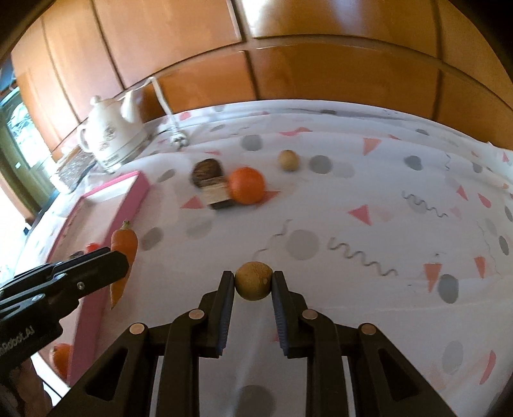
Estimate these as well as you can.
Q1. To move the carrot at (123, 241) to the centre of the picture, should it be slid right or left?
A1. Right.

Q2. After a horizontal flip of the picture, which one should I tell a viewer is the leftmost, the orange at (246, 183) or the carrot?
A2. The orange.

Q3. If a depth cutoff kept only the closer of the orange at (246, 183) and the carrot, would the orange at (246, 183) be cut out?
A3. Yes.

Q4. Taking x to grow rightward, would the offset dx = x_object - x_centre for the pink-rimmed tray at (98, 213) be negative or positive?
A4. Negative.

